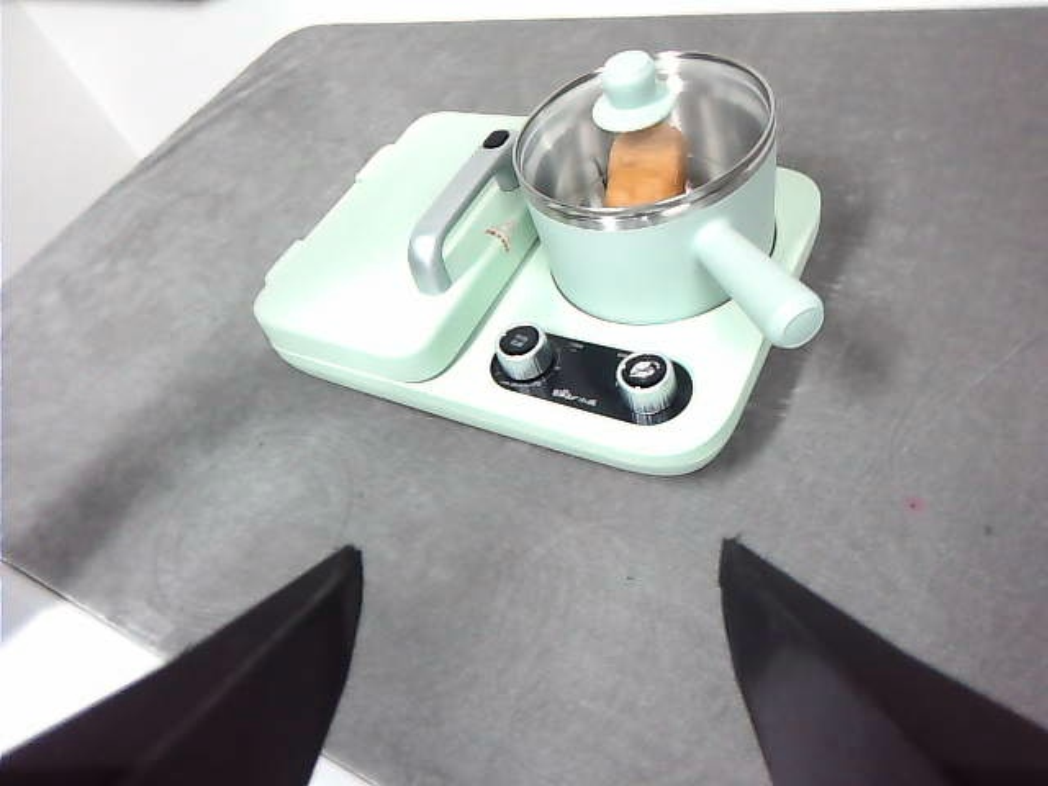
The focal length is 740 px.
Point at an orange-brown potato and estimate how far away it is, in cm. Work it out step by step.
Pixel: (649, 159)
Endpoints: (608, 164), (685, 164)
Span in the image = 685 − 608 = 77 px
Physical span ≈ 4.6 cm
Depth = focal length × physical span ÷ span in the image = 740 × 4.6 ÷ 77 = 44.2 cm
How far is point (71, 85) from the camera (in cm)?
140.6
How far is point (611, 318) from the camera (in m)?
0.478
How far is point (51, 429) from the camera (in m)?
0.646
